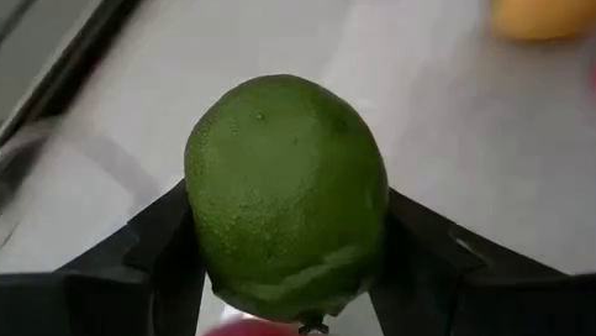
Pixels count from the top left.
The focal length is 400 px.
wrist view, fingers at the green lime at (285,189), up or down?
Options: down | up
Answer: up
